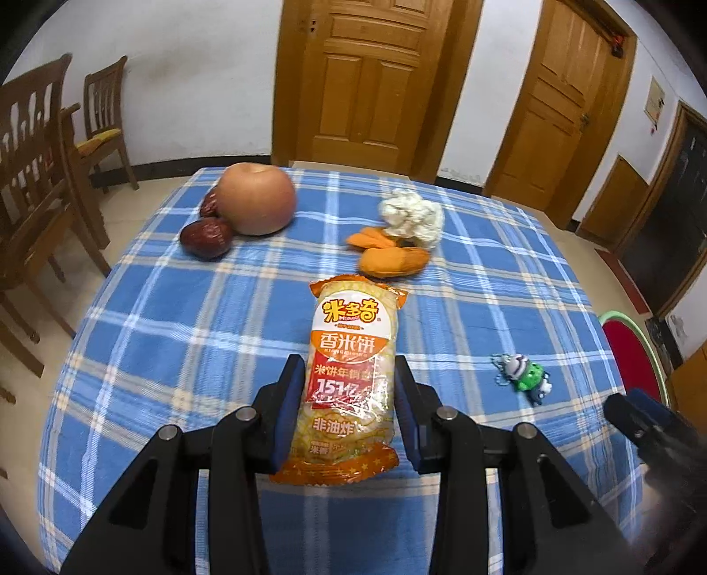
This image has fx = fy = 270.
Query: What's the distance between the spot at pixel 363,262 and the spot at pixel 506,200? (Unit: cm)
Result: 212
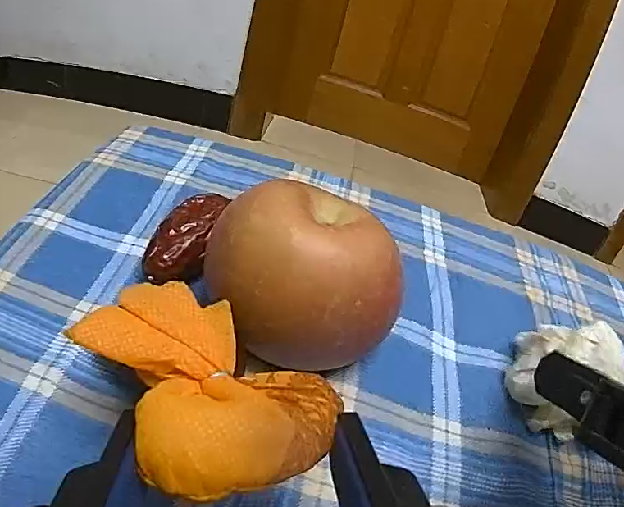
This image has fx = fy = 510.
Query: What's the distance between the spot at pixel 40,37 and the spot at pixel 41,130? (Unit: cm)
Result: 35
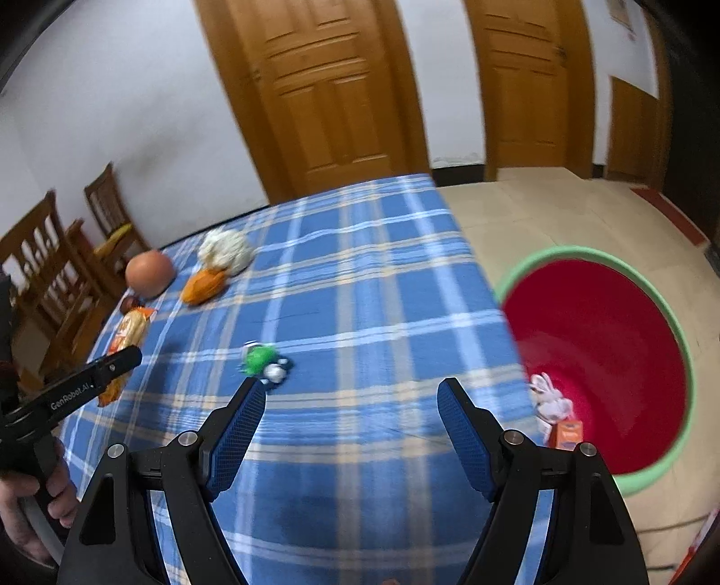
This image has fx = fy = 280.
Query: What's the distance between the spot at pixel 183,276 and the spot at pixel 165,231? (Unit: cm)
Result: 174
